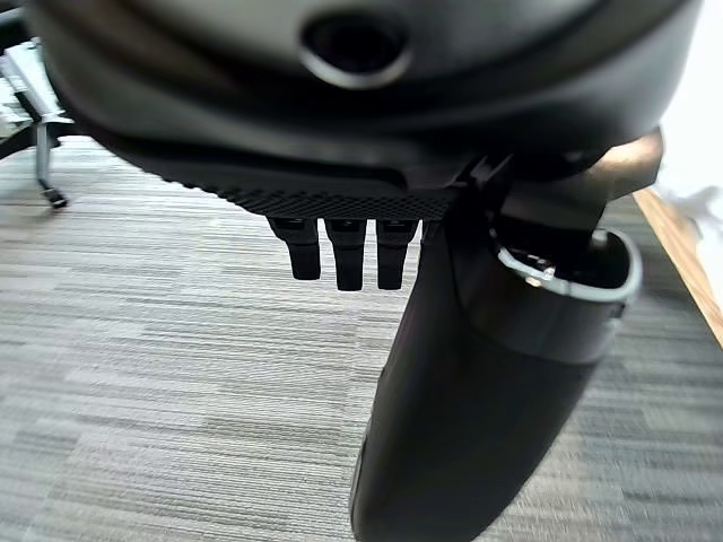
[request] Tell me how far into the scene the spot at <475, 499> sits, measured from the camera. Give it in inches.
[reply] 3.1
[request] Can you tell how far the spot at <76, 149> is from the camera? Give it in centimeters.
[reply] 138.6
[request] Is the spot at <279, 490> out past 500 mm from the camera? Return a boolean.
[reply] true
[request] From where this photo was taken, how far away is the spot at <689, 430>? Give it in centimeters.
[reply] 59.7
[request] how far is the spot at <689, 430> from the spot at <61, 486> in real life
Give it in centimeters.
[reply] 111.3
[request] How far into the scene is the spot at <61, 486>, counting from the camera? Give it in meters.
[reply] 0.601
